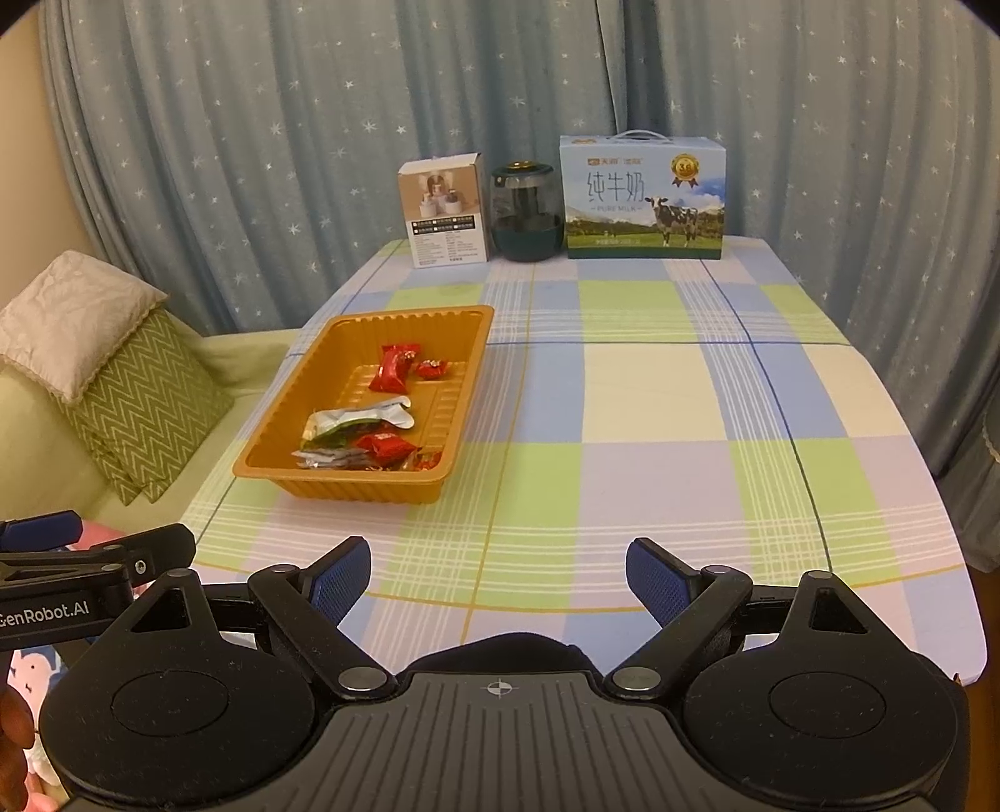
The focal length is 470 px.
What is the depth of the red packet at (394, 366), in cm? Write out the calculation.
Real span ≈ 6.0 cm
Opposite edges: (386, 392), (402, 344)
Apparent span = √((402 - 386)² + (392 - 344)²) = 51 px
Distance = focal length · real span / apparent span = 470 · 6.0 / 51 = 55.3 cm
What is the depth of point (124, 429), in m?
0.858
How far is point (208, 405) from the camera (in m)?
1.081
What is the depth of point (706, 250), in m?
0.711
